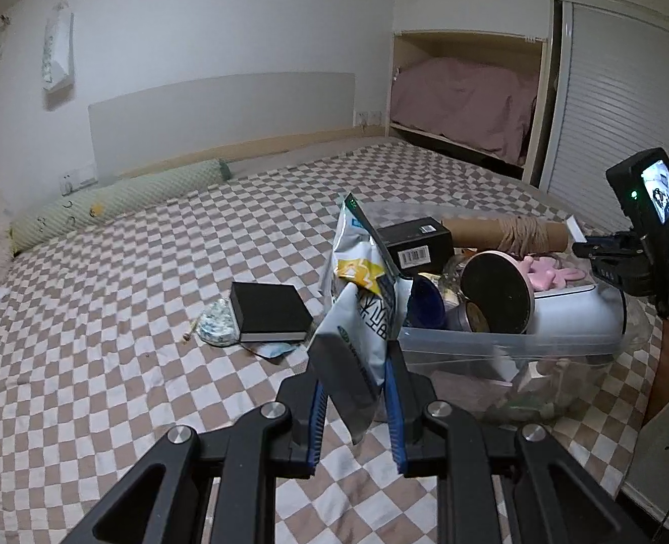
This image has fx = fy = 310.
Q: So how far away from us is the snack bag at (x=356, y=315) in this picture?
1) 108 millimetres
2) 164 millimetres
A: 1
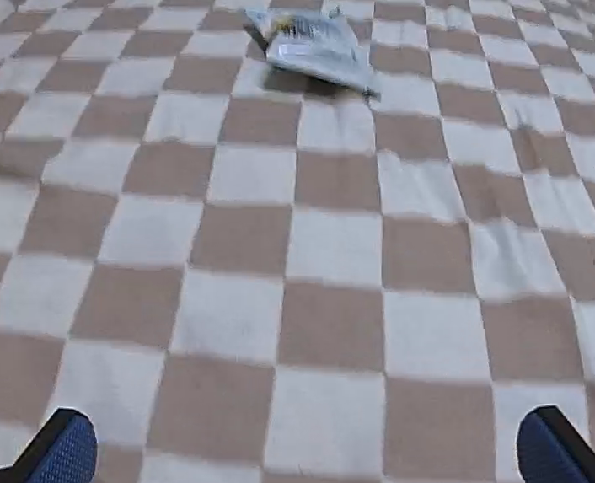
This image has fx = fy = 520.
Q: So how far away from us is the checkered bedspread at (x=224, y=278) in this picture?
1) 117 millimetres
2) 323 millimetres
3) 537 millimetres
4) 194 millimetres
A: 4
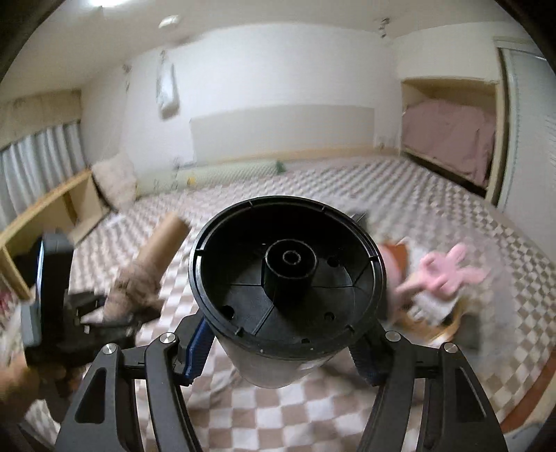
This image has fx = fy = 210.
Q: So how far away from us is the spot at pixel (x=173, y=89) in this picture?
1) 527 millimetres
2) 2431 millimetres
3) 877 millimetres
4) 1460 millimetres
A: 3
